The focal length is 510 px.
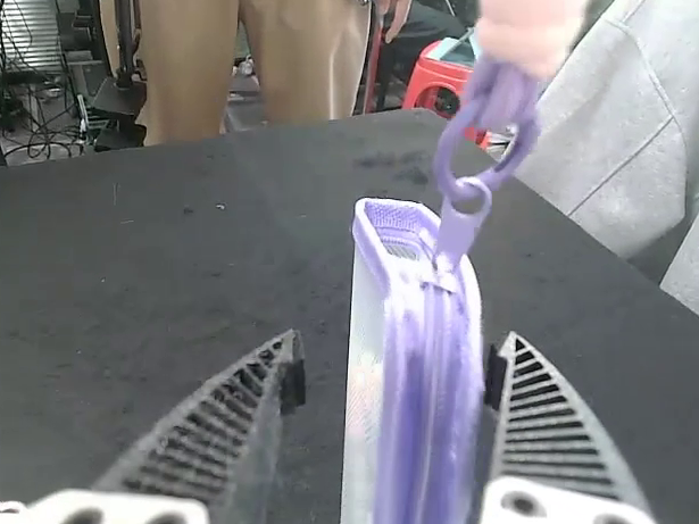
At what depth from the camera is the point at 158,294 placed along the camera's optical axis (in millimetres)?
416

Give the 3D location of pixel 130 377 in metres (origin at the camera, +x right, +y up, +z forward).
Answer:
(-0.153, -0.081, 0.358)

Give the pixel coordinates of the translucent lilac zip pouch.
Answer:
(414,447)

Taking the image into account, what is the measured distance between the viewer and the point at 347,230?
50.3 centimetres

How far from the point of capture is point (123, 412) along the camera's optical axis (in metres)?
0.339

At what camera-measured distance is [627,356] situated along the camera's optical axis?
0.420 meters

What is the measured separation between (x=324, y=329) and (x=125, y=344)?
0.487 feet

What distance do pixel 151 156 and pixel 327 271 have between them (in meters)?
0.257

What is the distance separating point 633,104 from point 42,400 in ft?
2.181

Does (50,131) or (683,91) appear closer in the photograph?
(683,91)

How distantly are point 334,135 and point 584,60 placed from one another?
321mm

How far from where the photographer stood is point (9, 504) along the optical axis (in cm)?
28.9

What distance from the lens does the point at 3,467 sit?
0.304 meters

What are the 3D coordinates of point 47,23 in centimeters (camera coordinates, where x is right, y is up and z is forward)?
(-90.7, 71.7, 152.2)

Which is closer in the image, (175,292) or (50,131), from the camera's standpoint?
(175,292)

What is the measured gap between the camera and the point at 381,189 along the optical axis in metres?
0.561

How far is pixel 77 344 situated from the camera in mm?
373

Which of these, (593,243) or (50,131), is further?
(50,131)
